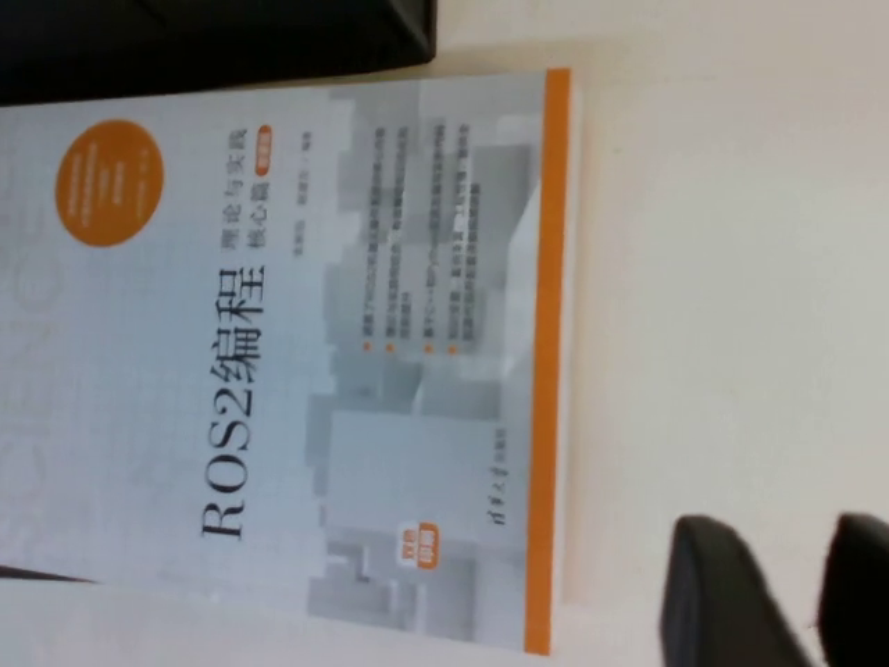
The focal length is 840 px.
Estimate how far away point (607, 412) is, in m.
0.241
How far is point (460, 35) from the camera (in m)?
0.259
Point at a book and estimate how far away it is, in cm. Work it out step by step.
Position in the image: (279, 349)
Opposite edges: (285, 89), (285, 609)
Span in pixels = 609 - 89 = 520 px
Real span ~ 14.7 cm
Distance from the camera = focal length * real span / span in pixels = 840 * 14.7 / 520 = 23.7 cm
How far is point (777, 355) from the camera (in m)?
0.228
